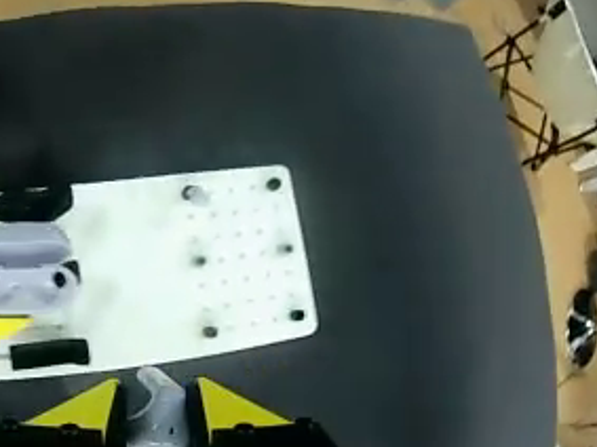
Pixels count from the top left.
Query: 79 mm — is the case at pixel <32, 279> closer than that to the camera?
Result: no
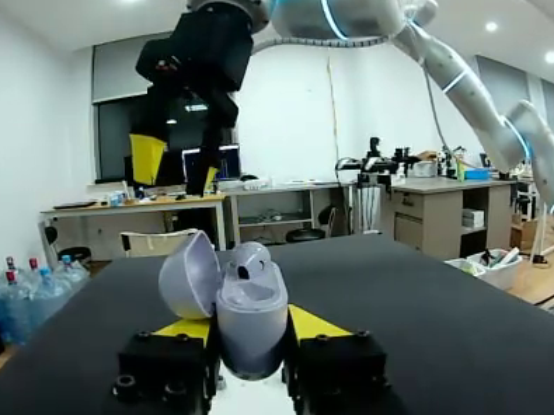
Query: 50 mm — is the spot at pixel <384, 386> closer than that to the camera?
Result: no
